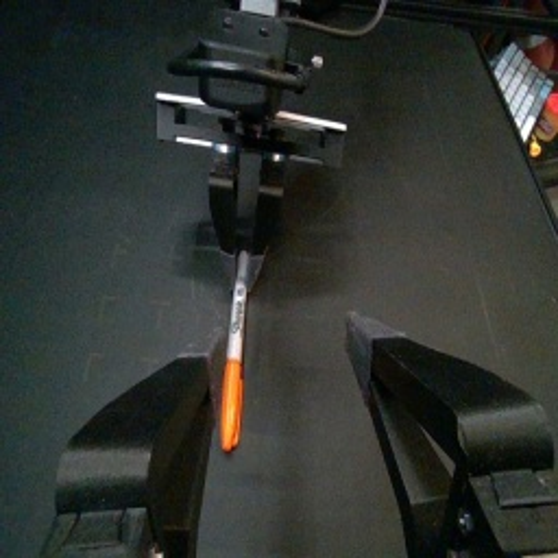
Query: Is it the case that pixel <511, 371> is closer to the camera than pixel <118, 140>? Return a boolean.
Result: True
Query: Estimate the camera's range to pixel <38, 275>. Answer in mm.
Result: 306
Query: i need the depth for pixel <46, 158>
Answer in mm.
Result: 360
